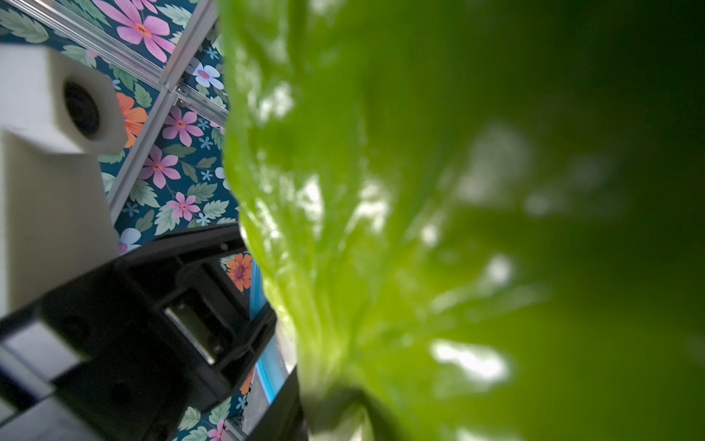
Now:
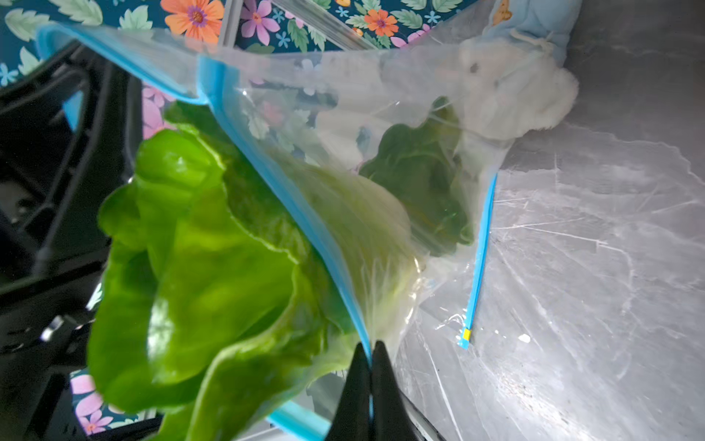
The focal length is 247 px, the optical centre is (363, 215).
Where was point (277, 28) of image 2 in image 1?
[200, 133]
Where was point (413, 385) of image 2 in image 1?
out of view
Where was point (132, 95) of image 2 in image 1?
moved
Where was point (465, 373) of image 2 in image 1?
out of view
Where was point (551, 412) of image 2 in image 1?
out of view
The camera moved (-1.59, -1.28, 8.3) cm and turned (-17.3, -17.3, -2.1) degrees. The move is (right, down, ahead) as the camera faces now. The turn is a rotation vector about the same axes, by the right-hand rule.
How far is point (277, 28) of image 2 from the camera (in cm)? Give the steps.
In image 1: (200, 133)
Lens distortion: small, but non-square pixels can throw off triangulation
Depth by eye ~ 61.6 cm
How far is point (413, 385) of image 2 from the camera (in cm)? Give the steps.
In image 1: out of view, so can't triangulate
Depth by eye ~ 44.5 cm
